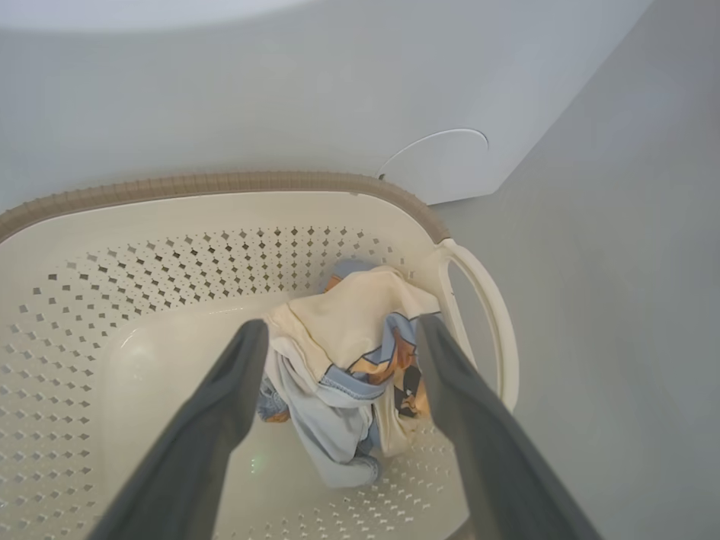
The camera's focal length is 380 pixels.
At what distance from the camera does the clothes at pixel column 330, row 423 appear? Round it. 10 inches.
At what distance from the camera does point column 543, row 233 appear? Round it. 16 inches.
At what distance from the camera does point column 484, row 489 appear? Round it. 3 inches.
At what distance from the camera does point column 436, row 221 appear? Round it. 9 inches.
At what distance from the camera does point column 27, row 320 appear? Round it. 9 inches.
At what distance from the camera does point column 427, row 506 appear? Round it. 9 inches.
